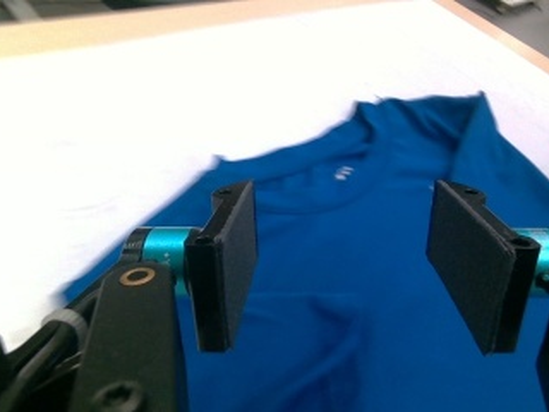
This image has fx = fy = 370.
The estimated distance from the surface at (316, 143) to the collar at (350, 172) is 1.3 inches.
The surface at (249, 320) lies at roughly 6.8 inches from the camera.
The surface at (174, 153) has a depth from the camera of 9.2 inches.
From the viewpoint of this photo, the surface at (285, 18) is 14.6 inches away.
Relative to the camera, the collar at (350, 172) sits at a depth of 9.6 inches.
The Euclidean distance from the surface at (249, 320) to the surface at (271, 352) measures 0.7 inches.
